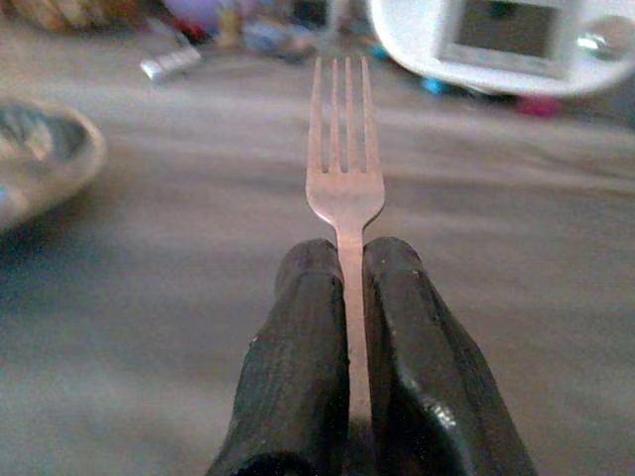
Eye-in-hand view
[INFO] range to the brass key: no brass key visible
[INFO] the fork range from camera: 12.8 centimetres
